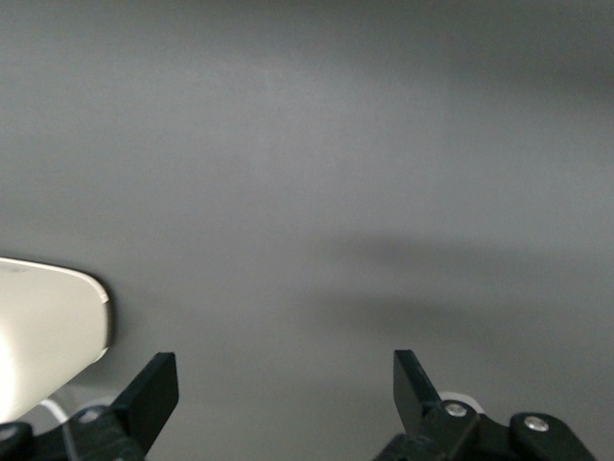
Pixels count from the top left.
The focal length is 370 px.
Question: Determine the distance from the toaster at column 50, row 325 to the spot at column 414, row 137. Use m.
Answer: Looks like 0.458m.

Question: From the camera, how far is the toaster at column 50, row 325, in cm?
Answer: Around 40.3cm.

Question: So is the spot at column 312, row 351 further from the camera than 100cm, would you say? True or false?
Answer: False

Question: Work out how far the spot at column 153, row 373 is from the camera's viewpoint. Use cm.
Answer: 13.2cm from the camera.

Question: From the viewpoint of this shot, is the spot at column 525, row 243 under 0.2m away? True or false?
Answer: False

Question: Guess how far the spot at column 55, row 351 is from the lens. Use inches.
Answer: 16.0in from the camera.

